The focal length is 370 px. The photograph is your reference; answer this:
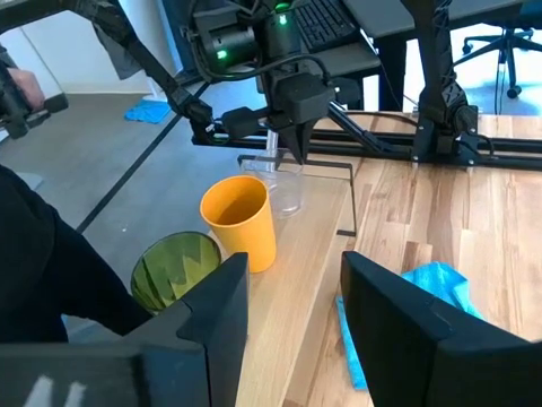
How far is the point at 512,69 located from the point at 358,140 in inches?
85.73

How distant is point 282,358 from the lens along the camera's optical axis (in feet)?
1.403

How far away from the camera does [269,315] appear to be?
469 mm

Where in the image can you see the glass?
(281, 189)

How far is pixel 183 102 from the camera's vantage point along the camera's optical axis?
34.53 inches

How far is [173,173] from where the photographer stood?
98.02 inches

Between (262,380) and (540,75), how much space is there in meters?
2.921

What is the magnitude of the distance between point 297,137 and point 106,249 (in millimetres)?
1932

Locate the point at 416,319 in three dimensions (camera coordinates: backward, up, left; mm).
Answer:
(-66, -21, -26)

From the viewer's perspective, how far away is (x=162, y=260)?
0.373 m

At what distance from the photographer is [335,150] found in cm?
88.3

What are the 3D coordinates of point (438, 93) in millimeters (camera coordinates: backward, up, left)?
(-678, 202, -307)

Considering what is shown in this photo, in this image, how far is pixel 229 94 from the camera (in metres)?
3.071

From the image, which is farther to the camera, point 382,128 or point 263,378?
point 382,128

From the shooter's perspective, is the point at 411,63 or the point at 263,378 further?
the point at 411,63

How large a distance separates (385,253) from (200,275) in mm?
404

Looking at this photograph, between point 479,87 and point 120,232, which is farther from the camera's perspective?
point 479,87

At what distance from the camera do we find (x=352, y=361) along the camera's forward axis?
549mm
